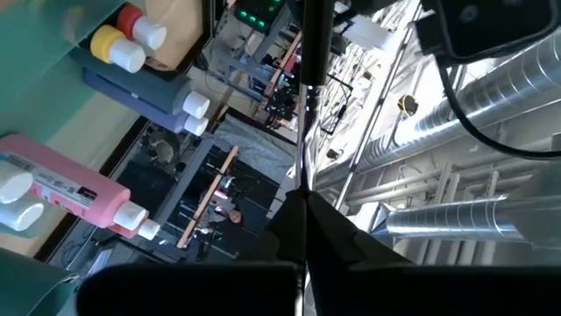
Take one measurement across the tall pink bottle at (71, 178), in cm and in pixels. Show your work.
Actual span: about 4.7 cm
Edge pixels: (58, 205), (80, 164)
Span in the image = sqrt((80 - 58)^2 + (205 - 164)^2) = 47 px
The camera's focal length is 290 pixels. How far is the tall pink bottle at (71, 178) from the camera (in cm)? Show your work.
Distance from the camera = focal length * actual span / span in the image = 290 * 4.7 / 47 = 29.0 cm
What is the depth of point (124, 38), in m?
0.272
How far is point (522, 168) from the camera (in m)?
2.387
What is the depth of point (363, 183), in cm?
457.2
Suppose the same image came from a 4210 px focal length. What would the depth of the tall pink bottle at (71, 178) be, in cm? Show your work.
Distance from the camera = focal length * actual span / span in the image = 4210 * 4.7 / 47 = 421.0 cm
